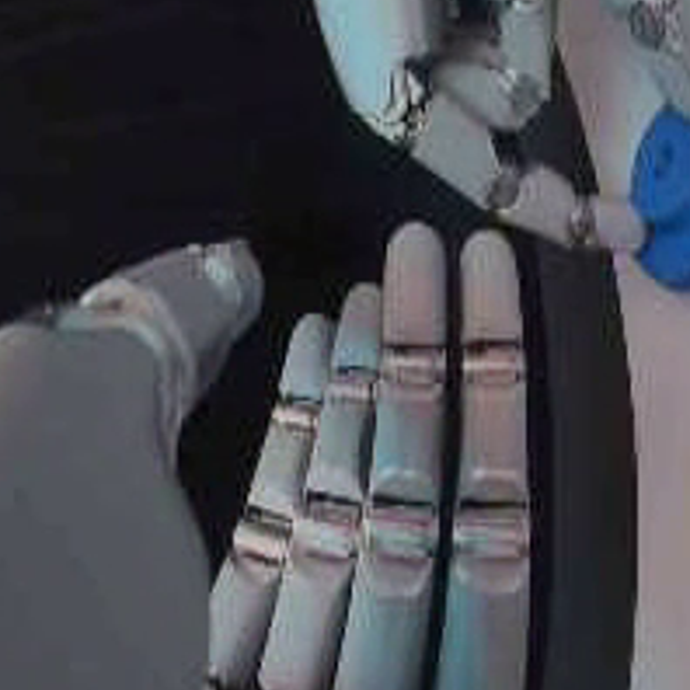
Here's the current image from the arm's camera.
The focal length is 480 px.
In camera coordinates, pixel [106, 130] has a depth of 74.1 centimetres.
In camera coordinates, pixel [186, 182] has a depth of 68.6 centimetres.
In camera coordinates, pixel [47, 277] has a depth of 63.6 centimetres.
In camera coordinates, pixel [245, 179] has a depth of 67.9 centimetres.
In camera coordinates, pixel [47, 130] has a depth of 75.7 centimetres.
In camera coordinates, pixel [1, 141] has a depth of 75.9 centimetres.
